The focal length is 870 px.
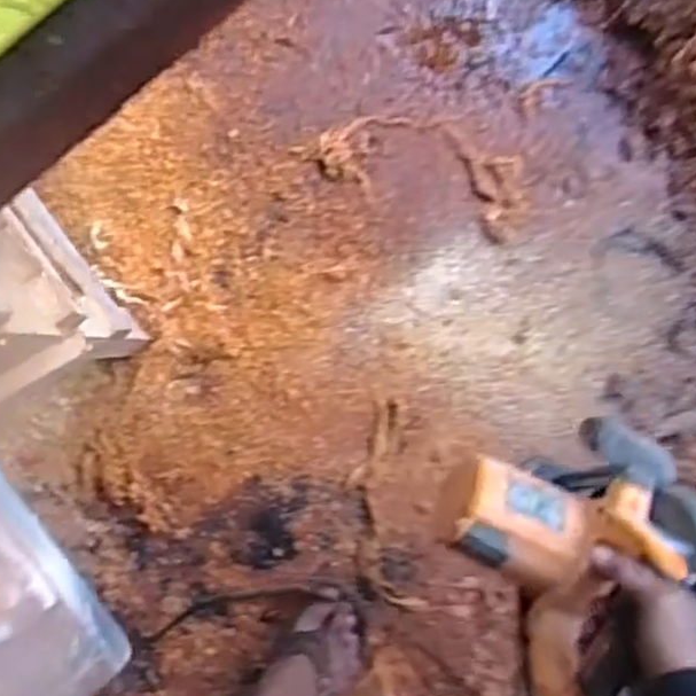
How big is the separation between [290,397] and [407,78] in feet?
1.515

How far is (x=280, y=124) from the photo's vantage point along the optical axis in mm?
1167

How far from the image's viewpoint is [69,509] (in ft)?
3.827

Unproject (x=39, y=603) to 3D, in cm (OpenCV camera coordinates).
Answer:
(-13.1, 10.8, 35.9)

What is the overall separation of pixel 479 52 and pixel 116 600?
2.942 ft

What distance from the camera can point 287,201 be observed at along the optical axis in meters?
1.180

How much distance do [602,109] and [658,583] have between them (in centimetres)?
74.3

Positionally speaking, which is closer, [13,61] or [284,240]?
[13,61]

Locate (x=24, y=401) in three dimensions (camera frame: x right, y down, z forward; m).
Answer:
(-0.436, 0.073, 1.139)

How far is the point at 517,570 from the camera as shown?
0.755 metres

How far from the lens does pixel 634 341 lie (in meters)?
1.182

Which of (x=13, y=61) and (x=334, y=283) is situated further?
(x=334, y=283)

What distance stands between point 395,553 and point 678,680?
0.595 m

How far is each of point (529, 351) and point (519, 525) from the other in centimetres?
47.4

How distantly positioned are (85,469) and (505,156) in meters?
0.709

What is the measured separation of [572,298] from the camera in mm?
1188

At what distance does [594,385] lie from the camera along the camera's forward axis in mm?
1188

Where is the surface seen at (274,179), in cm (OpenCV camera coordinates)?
(-10.2, -22.8, 117.8)

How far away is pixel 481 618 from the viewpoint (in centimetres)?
119.3

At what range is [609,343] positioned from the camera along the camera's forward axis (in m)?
1.191
